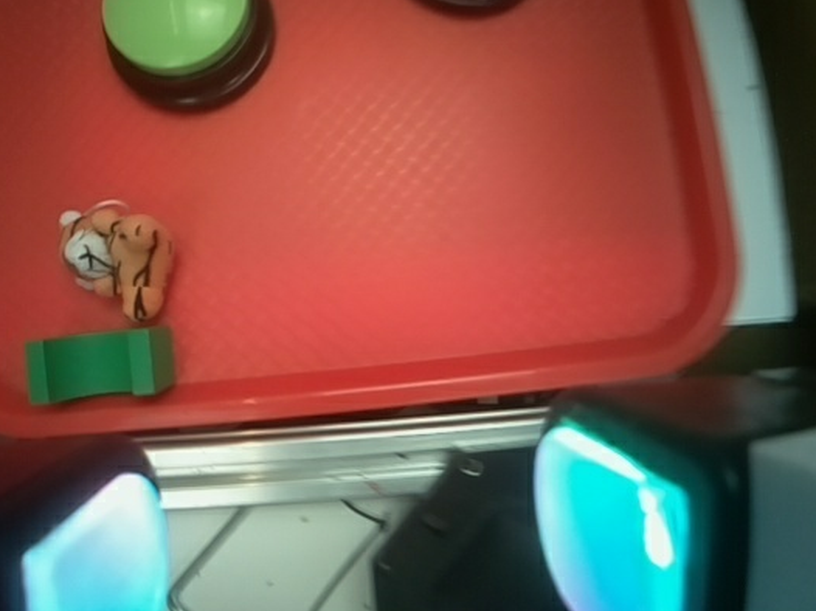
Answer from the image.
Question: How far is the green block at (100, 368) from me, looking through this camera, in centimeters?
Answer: 24 centimeters or so.

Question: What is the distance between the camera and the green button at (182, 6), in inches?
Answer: About 9 inches from the camera.

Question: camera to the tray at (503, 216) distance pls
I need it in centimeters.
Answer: About 26 centimeters from the camera.

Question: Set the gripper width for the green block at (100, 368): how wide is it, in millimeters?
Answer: 30 millimeters wide.

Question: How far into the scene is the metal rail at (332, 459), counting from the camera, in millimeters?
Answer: Around 250 millimeters.

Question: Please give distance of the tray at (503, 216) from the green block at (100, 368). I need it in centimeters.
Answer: My estimate is 21 centimeters.

